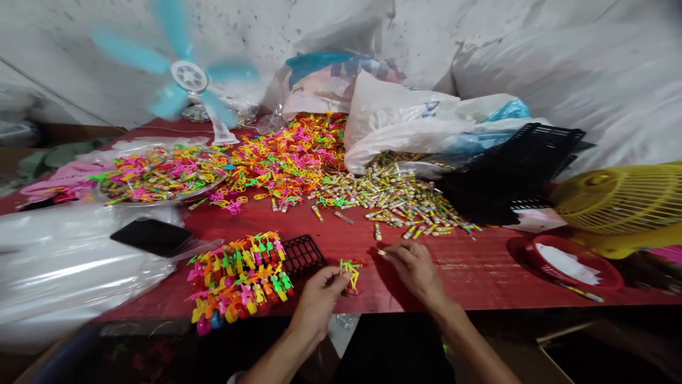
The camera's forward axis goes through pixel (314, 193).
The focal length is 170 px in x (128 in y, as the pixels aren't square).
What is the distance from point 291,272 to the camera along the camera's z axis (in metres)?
0.351

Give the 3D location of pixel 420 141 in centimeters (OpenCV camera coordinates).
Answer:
(26.1, -16.8, 41.5)

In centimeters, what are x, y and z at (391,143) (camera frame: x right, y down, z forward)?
(19.8, -16.8, 43.1)

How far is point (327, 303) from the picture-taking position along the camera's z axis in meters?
0.243

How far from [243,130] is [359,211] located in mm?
744

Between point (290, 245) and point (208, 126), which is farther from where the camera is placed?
point (208, 126)

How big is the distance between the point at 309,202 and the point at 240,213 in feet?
0.636

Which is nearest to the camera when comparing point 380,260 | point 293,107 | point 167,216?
point 380,260

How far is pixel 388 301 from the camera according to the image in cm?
32.6

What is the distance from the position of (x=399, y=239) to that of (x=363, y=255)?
11.4 cm

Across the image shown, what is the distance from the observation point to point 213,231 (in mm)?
419

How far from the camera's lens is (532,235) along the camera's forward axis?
0.476 meters

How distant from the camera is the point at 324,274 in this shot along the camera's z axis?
29.8 cm

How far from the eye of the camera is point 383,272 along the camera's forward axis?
1.216 feet

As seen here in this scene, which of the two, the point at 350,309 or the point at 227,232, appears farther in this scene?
the point at 227,232

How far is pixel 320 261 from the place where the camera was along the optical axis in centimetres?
37.4

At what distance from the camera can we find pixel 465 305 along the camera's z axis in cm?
33.1

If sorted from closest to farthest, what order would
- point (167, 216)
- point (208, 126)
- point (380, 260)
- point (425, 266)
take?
point (425, 266), point (380, 260), point (167, 216), point (208, 126)

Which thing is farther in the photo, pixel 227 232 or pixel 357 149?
pixel 357 149

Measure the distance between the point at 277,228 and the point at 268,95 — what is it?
0.984 meters

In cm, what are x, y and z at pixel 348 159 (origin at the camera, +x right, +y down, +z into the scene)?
(10.4, -13.7, 51.8)

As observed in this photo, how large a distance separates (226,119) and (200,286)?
765 millimetres

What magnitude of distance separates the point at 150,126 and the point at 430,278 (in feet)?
4.039
